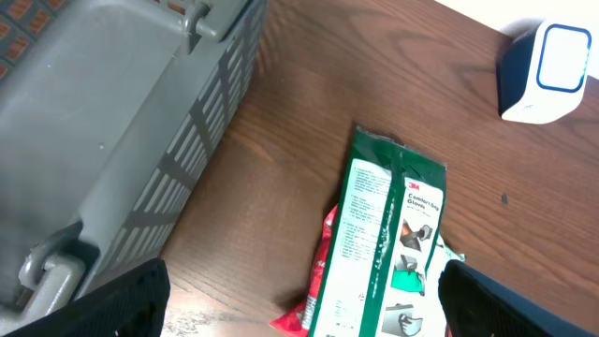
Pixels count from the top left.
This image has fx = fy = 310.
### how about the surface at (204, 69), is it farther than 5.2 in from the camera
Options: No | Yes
Yes

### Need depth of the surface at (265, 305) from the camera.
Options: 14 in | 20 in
14 in

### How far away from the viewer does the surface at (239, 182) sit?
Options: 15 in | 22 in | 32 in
15 in

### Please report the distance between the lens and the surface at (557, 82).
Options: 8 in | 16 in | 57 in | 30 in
16 in

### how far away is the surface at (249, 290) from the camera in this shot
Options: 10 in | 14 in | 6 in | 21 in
14 in

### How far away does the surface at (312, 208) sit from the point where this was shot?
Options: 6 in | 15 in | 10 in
15 in

